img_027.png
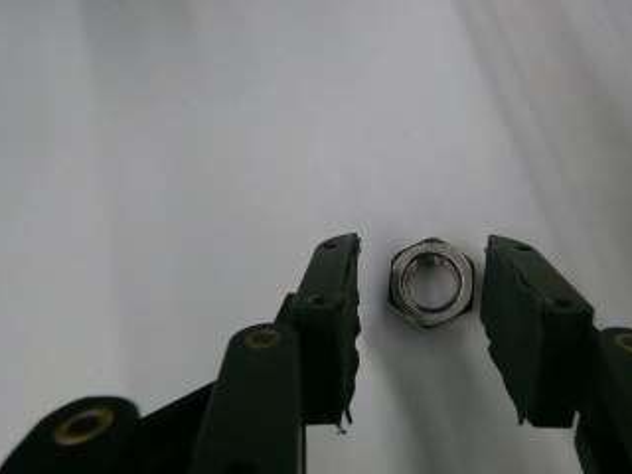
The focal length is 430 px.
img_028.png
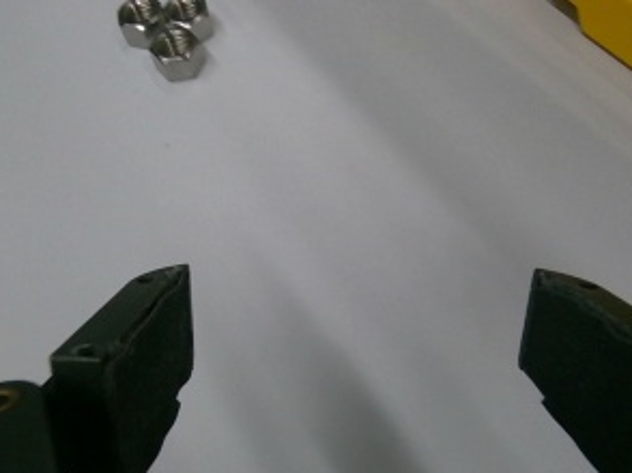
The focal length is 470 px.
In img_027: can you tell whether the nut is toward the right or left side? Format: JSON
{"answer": "right"}
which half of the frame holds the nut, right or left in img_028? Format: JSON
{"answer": "left"}
